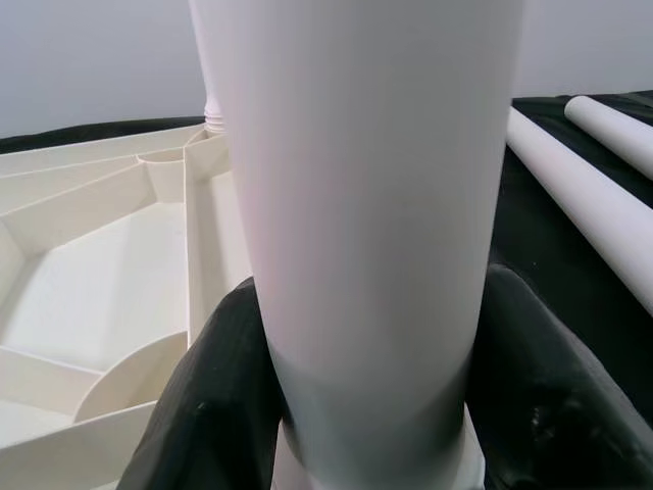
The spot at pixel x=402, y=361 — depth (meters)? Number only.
0.056
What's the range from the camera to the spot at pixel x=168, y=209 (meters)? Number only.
0.293
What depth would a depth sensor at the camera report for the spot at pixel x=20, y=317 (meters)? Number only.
0.216
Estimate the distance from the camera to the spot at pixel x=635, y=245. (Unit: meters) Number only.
0.204
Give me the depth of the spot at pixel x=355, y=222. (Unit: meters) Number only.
0.051
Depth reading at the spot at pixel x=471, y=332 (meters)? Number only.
0.063
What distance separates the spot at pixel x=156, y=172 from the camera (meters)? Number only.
0.290
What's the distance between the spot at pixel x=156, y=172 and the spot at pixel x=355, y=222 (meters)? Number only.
0.274
